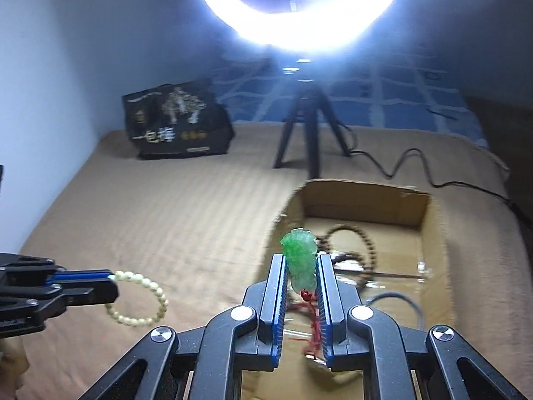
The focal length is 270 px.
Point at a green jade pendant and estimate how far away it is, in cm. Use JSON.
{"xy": [300, 248], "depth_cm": 13.1}
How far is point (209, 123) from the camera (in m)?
0.46
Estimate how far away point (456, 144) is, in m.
0.45
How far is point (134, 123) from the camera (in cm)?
46.9
